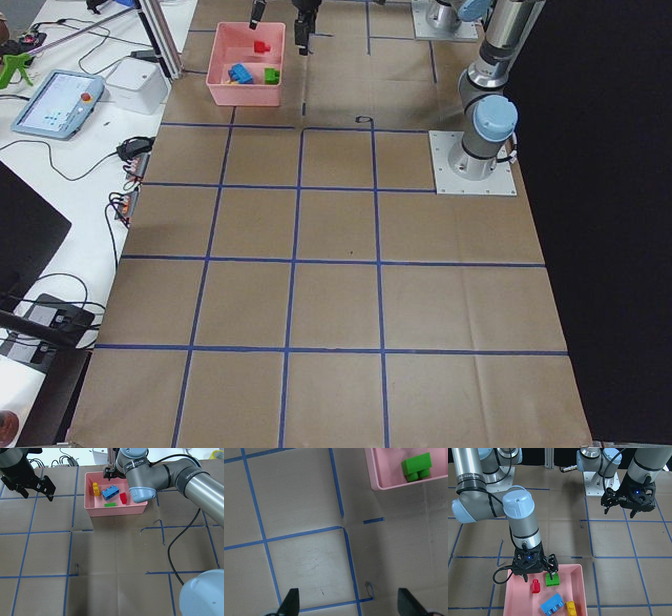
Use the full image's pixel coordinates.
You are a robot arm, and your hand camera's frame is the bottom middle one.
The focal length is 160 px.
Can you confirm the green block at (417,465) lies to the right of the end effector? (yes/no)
Yes.

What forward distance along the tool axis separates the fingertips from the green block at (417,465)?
I'd say 28.2 centimeters.

